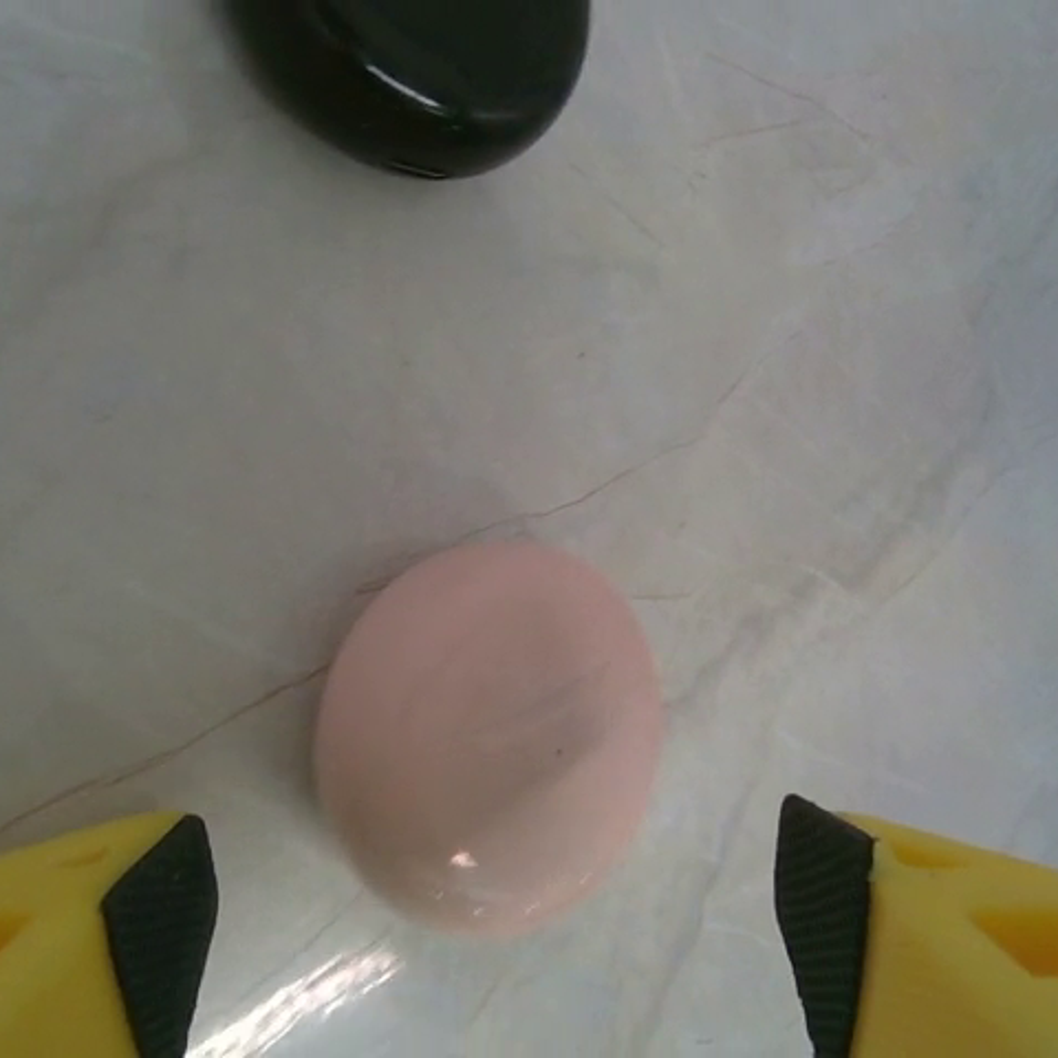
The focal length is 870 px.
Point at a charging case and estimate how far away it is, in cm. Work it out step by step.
Pixel: (488, 761)
Edge pixels: (426, 912), (555, 547)
Size in the image = sqrt((555 - 426)**2 + (912 - 547)**2) = 387 px
Real size ~ 5.0 cm
Depth = focal length * real size / size in the image = 870 * 5.0 / 387 = 11.2 cm
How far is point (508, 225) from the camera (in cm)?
12.8
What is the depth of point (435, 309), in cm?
12.0
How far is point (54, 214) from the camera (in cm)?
9.0
